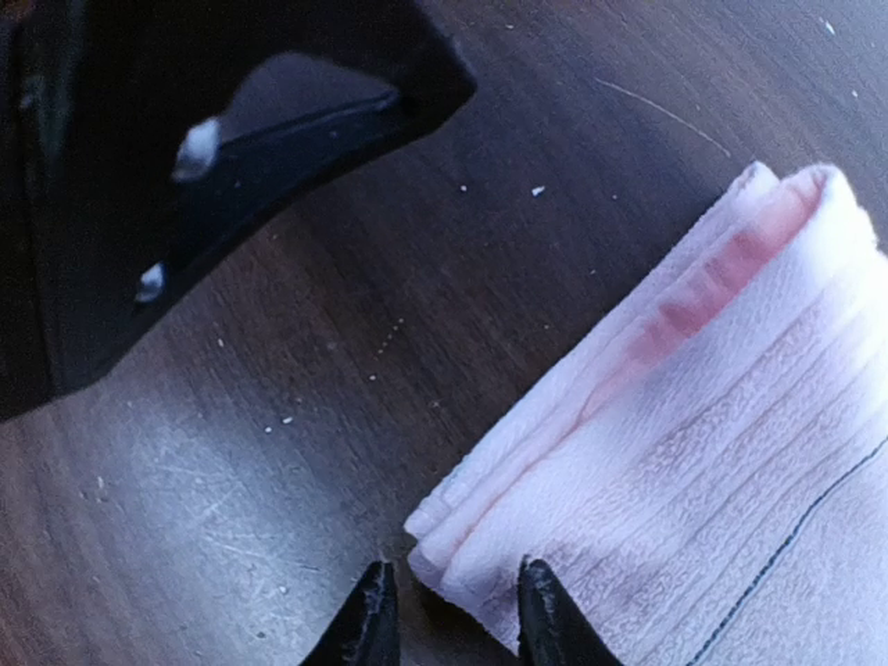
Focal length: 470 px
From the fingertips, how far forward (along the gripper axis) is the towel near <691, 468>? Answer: 1.5cm.
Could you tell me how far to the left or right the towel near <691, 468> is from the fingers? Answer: Right by 5.6cm.
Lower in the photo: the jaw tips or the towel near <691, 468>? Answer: The jaw tips.
